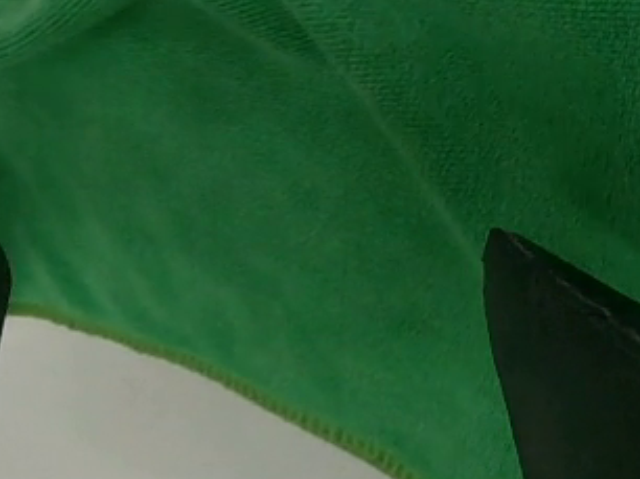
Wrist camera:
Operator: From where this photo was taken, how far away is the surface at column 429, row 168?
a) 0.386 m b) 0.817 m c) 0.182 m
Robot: c
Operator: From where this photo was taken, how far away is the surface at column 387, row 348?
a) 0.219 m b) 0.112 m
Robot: a
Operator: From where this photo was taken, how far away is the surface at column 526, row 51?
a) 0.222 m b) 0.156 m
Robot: b
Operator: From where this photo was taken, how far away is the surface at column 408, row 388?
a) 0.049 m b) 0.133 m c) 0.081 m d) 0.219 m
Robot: d
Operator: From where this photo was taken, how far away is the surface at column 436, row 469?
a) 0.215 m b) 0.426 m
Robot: a
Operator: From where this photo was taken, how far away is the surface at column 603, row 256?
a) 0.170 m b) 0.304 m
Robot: a
